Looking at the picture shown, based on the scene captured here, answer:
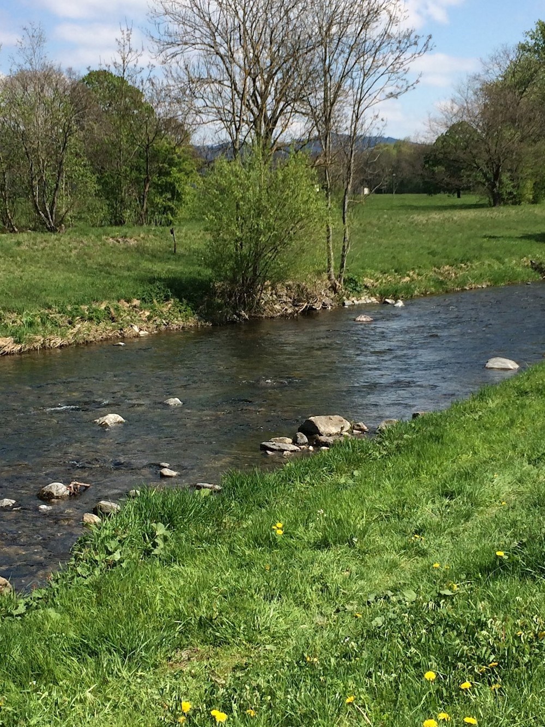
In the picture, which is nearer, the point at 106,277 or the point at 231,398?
the point at 231,398

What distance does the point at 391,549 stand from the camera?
607cm

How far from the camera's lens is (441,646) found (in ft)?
13.5

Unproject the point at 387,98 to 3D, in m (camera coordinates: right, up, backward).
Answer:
(5.12, 11.84, -29.42)

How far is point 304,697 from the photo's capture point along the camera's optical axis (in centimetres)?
379

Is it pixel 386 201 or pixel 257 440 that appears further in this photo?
pixel 386 201

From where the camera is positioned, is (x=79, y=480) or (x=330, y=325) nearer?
(x=79, y=480)

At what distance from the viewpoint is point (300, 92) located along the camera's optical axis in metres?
31.0

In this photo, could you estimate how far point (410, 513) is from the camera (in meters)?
6.86

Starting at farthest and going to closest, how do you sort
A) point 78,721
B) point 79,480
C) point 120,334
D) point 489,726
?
point 120,334, point 79,480, point 78,721, point 489,726

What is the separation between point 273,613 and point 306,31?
99.4 feet

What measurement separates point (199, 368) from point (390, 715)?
14.9 metres

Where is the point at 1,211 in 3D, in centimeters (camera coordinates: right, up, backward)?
(-1643, 920, -3994)

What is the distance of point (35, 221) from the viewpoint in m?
40.5

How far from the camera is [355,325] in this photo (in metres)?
24.2

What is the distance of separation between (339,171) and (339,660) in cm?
2962

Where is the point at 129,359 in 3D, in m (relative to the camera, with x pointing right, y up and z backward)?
(-4.19, 0.12, -19.39)

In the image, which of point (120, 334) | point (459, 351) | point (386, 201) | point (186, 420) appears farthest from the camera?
point (386, 201)

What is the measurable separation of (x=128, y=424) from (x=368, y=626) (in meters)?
9.28

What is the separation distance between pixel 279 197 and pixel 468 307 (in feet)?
30.0

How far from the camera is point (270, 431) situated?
40.8ft

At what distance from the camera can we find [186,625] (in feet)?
16.4

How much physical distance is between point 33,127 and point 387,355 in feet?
90.5
